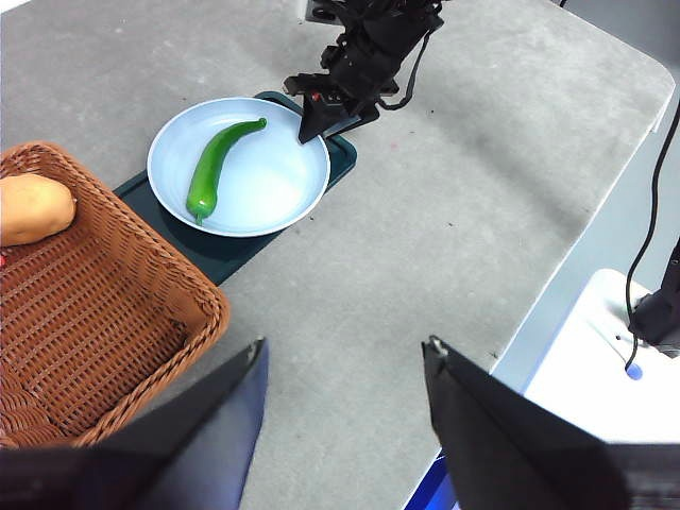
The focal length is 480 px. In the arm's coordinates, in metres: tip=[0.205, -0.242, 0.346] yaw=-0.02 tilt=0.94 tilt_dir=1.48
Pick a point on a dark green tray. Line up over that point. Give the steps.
Dark green tray: pixel (218, 255)
Spot straight below the gripper: (311, 501)
Gap right in the picture ≈ -0.109 m
Gap up in the picture ≈ 0.232 m
Picture right, in the arm's axes = (cos(yaw), sin(yaw)) = (cos(-0.02), sin(-0.02)) = (1.000, -0.020)
Picture up, in the arm's axes = (-sin(yaw), cos(yaw)) = (0.020, 1.000)
Move = gap right × picture right + gap up × picture up = -0.109 × (1.000, -0.020) + 0.232 × (0.020, 1.000) = (-0.104, 0.234) m
Goal = tip + move = (0.205, -0.242) + (-0.104, 0.234) = (0.101, -0.008) m
Length of the move = √((-0.104)² + 0.234²) = 0.256 m
Lined up before moving (within 0.02 m)? 0.256 ≥ 0.02, so no
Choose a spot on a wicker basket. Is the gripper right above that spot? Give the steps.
Wicker basket: pixel (109, 313)
Spot straight below the gripper: (311, 501)
Gap right in the picture ≈ -0.197 m
Gap up in the picture ≈ 0.155 m
Picture right, in the arm's axes = (cos(yaw), sin(yaw)) = (cos(-0.02), sin(-0.02)) = (1.000, -0.020)
Picture up, in the arm's axes = (-sin(yaw), cos(yaw)) = (0.020, 1.000)
Move = gap right × picture right + gap up × picture up = -0.197 × (1.000, -0.020) + 0.155 × (0.020, 1.000) = (-0.194, 0.159) m
Goal = tip + move = (0.205, -0.242) + (-0.194, 0.159) = (0.011, -0.083) m
Length of the move = √((-0.194)² + 0.159²) = 0.251 m
Lined up (within 0.02 m)? 0.251 ≥ 0.02, so no
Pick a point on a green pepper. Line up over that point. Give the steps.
Green pepper: pixel (202, 199)
Spot straight below the gripper: (311, 501)
Gap right in the picture ≈ -0.129 m
Gap up in the picture ≈ 0.283 m
Picture right, in the arm's axes = (cos(yaw), sin(yaw)) = (cos(-0.02), sin(-0.02)) = (1.000, -0.020)
Picture up, in the arm's axes = (-sin(yaw), cos(yaw)) = (0.020, 1.000)
Move = gap right × picture right + gap up × picture up = -0.129 × (1.000, -0.020) + 0.283 × (0.020, 1.000) = (-0.123, 0.286) m
Goal = tip + move = (0.205, -0.242) + (-0.123, 0.286) = (0.082, 0.044) m
Length of the move = √((-0.123)² + 0.286²) = 0.311 m
Lined up before moving (within 0.02 m)? 0.311 ≥ 0.02, so no
